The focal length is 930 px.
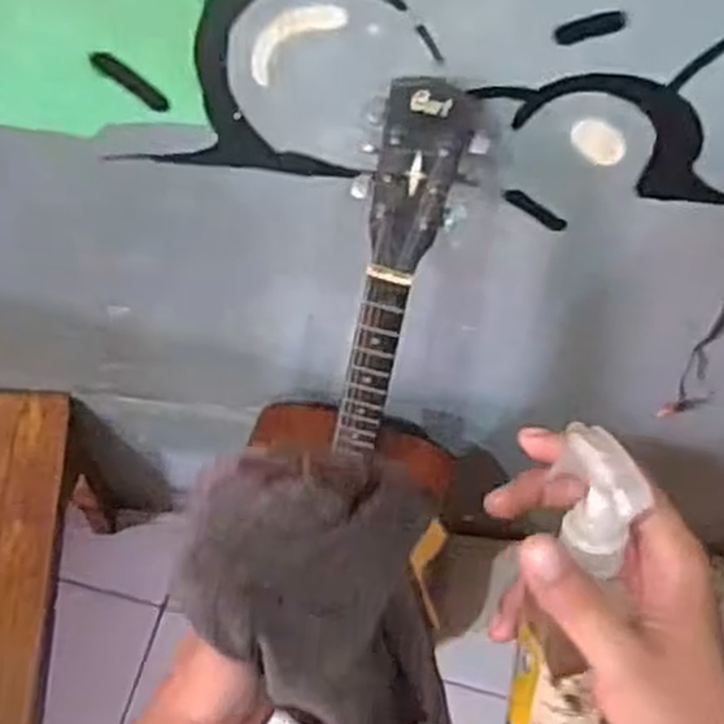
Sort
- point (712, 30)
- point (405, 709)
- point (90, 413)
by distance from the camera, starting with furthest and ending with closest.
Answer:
point (90, 413), point (712, 30), point (405, 709)

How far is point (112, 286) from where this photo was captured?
1181 mm

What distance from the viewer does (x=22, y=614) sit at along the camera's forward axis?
1160mm

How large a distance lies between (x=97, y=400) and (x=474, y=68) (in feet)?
2.714

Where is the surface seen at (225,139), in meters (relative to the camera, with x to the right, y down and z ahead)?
(-0.128, -0.203, 0.922)

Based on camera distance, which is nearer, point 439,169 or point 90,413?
point 439,169

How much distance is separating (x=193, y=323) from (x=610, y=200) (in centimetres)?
55.1

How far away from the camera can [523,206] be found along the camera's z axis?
96.4 centimetres

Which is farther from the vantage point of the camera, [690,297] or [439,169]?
[690,297]

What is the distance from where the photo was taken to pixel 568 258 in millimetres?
1032

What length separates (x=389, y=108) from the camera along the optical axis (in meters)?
0.840

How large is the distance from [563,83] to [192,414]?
0.852m

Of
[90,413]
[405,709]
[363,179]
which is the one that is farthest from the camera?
[90,413]

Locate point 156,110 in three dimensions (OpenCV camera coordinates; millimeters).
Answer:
(-186, -221, 893)

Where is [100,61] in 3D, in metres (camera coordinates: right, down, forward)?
(-0.223, -0.249, 0.849)

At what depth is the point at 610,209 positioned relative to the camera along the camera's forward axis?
0.965 meters

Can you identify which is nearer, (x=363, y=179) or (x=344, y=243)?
(x=363, y=179)

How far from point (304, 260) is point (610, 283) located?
0.357 meters

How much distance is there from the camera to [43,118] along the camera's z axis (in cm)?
90.3

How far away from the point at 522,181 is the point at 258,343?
1.503 ft

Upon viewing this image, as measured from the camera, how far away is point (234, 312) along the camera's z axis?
4.005ft

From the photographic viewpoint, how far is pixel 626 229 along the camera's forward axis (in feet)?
3.239

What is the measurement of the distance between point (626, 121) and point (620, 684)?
0.627m
